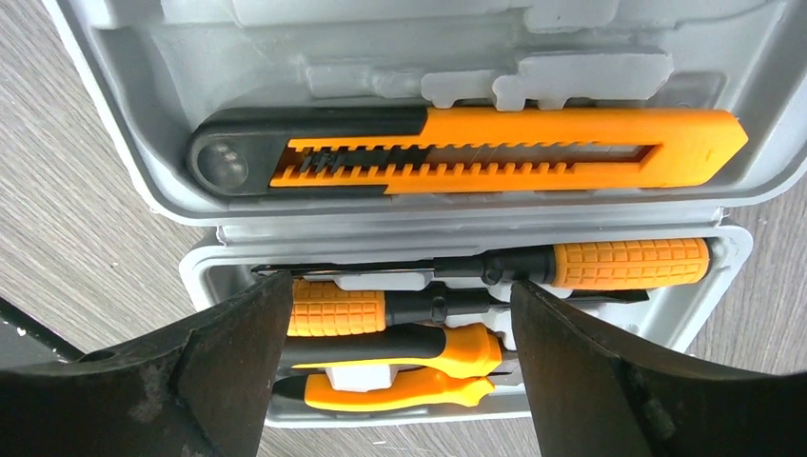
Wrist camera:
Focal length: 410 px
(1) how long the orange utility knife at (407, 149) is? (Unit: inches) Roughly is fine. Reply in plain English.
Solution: I'd say 6 in.
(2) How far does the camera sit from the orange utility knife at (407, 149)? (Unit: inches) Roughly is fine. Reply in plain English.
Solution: 5 in or so.
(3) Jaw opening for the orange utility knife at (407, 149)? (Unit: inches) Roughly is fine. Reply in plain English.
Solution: roughly 1 in
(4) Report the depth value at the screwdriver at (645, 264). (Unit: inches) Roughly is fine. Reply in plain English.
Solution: It's about 6 in away.
